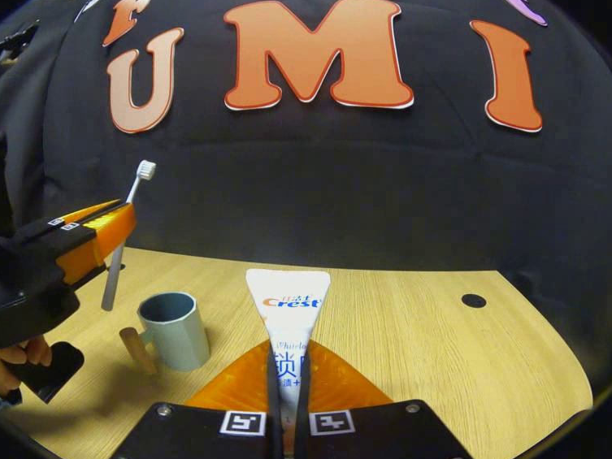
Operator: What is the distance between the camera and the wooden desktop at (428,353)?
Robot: The wooden desktop at (428,353) sits 30.3 cm from the camera.
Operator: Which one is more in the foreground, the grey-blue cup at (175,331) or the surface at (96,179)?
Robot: Out of the grey-blue cup at (175,331) and the surface at (96,179), closest to the camera is the grey-blue cup at (175,331).
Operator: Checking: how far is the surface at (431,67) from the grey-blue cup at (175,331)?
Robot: The surface at (431,67) and the grey-blue cup at (175,331) sit about 61.7 cm from each other.
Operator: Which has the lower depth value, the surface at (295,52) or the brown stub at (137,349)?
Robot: Between the surface at (295,52) and the brown stub at (137,349), the lens is nearest to the brown stub at (137,349).
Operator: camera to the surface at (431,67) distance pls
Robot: The surface at (431,67) has a depth from the camera of 35.3 cm.
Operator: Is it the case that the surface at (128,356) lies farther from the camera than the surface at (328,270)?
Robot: no
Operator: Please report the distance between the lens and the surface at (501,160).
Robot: Relative to the camera, the surface at (501,160) sits at a depth of 40.1 cm.
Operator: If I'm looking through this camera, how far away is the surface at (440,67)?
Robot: The camera is separated from the surface at (440,67) by 34.8 cm.
